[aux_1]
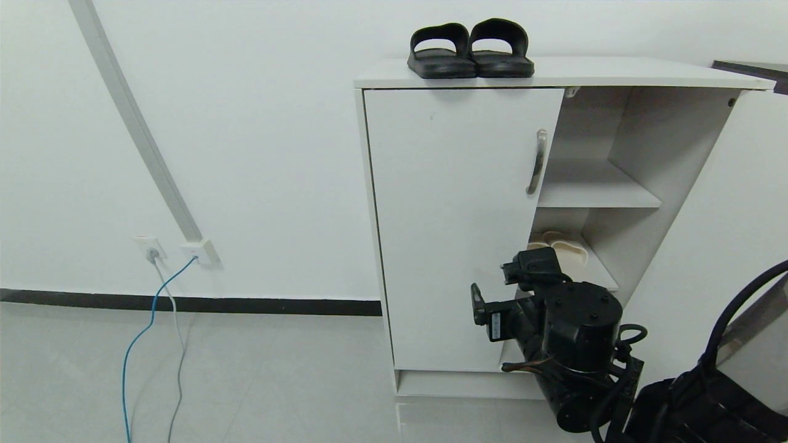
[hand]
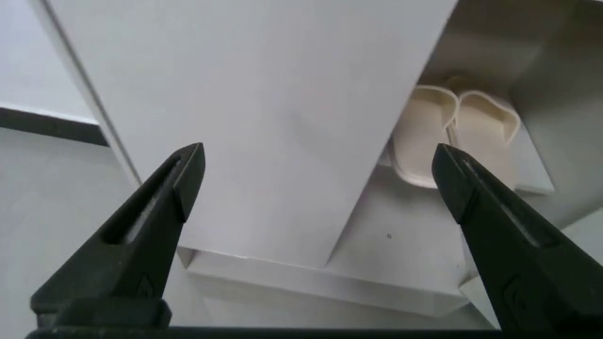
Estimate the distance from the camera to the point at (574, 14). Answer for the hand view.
Depth: 379 millimeters.
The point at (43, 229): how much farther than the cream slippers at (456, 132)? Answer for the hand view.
Depth difference is 256 millimeters.
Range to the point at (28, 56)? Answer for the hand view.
Approximately 456 millimeters.
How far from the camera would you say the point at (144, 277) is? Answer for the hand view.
It's 78 millimeters away.
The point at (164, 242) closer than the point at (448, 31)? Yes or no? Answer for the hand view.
yes
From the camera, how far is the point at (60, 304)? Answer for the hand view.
The depth is 61 millimeters.
